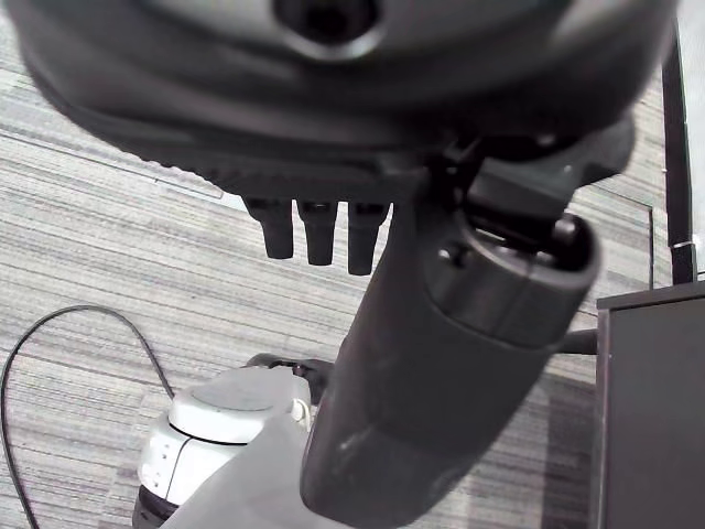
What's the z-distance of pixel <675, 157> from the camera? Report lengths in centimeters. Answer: Its depth is about 85.9 centimetres.
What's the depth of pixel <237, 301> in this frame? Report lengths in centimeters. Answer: Roughly 59.3 centimetres.
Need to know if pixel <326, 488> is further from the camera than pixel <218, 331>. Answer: No
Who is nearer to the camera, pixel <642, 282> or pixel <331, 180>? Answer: Closer: pixel <331, 180>
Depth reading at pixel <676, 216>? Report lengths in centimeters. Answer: Approximately 83.2 centimetres.
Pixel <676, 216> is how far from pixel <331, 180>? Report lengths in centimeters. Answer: It comes to 112.4 centimetres.
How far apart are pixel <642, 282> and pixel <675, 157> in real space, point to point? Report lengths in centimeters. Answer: roughly 37.1 centimetres
